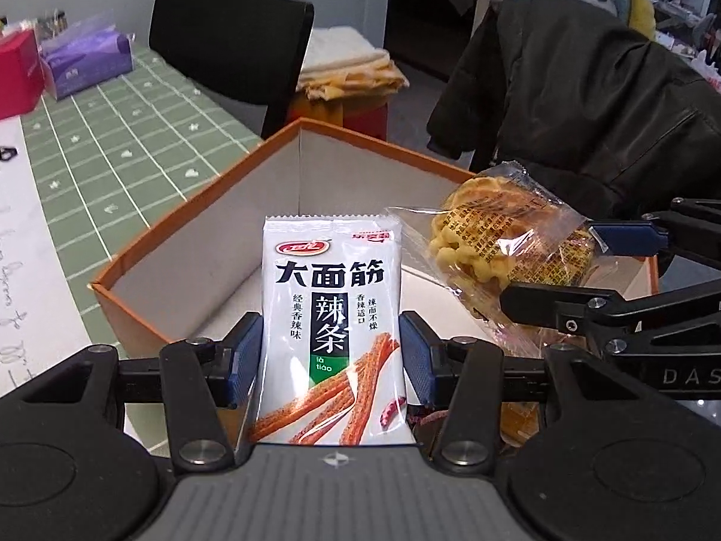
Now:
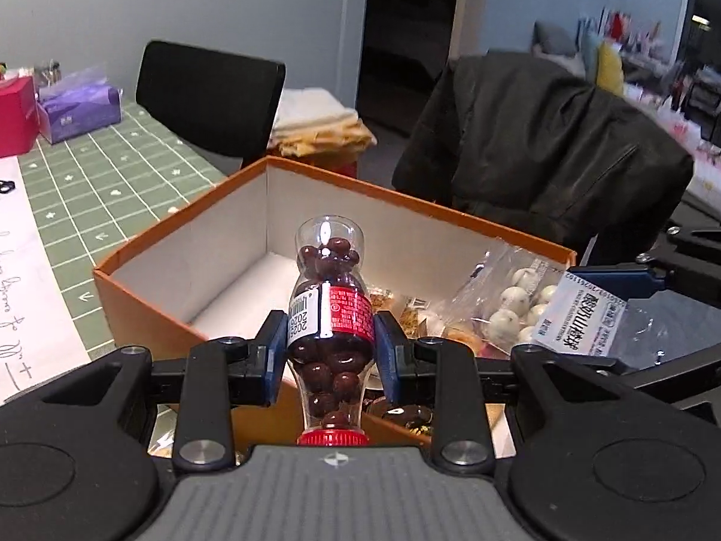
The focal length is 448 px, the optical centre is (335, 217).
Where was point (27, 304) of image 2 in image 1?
[29, 296]
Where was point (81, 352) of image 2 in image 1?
hidden
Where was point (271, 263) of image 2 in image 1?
hidden
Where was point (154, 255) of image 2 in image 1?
[167, 252]
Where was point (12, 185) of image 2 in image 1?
[13, 151]
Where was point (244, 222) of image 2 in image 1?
[273, 196]
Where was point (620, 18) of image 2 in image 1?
out of view
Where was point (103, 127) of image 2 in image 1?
[113, 77]
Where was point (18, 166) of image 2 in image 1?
[21, 128]
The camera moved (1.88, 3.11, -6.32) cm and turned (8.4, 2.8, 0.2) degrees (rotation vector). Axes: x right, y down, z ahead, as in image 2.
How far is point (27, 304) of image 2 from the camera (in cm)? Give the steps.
In image 1: (29, 296)
Lens distortion: too large to triangulate
Depth: about 36.8 cm
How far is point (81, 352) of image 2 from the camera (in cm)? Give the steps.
In image 1: hidden, so can't triangulate
Depth: about 33.4 cm
